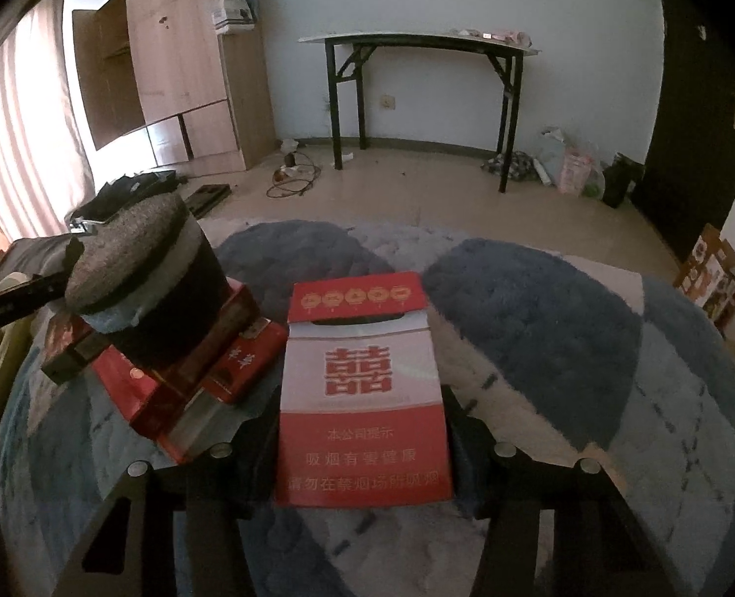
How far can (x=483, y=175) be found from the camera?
1396mm

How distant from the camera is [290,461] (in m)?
0.084

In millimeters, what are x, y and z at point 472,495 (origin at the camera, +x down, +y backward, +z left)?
(51, -63, -28)

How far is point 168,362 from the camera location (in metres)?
0.112

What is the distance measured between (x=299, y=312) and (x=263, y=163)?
178.9cm

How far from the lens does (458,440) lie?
8.0cm

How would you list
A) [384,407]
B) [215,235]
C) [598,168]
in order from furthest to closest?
[598,168]
[215,235]
[384,407]

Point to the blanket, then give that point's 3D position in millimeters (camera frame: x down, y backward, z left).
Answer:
(555, 322), at (11, -136, -98)

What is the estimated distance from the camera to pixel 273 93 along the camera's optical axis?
5.027 ft

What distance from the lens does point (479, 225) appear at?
1.092m

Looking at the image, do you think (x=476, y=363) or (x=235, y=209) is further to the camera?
(x=235, y=209)

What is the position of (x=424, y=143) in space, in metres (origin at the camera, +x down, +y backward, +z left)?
(-0.918, -1.608, -0.337)

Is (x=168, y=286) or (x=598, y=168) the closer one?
(x=168, y=286)

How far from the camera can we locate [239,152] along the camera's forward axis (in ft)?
4.784

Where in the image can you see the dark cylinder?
[151,293]

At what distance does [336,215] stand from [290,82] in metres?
1.118

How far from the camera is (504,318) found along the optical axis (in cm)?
14.0

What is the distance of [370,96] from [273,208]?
94.5cm

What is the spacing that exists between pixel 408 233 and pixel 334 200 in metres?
1.096
